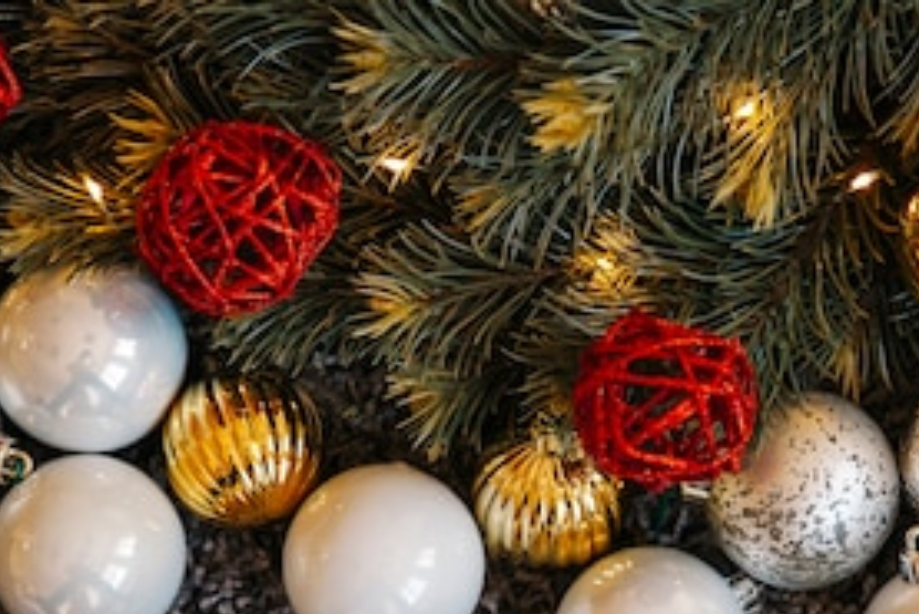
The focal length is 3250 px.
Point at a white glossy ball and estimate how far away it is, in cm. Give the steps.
Position in the image: (383, 565)
Opposite edges: (283, 549), (482, 579)
Size in pixels = √((482 − 283)² + (579 − 549)²) = 201 px
Real size ≈ 6.1 cm
Distance = focal length × real size / size in pixels = 3250 × 6.1 / 201 = 98.6 cm
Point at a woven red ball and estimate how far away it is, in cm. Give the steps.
Position in the image: (237, 217)
Opposite edges: (154, 273), (326, 154)
Size in pixels = √((326 − 154)² + (273 − 154)²) = 209 px
Real size ≈ 6.0 cm
Distance = focal length × real size / size in pixels = 3250 × 6.0 / 209 = 93.3 cm
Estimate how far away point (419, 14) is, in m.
0.914
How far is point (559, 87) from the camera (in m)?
0.905
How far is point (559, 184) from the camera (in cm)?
94.8
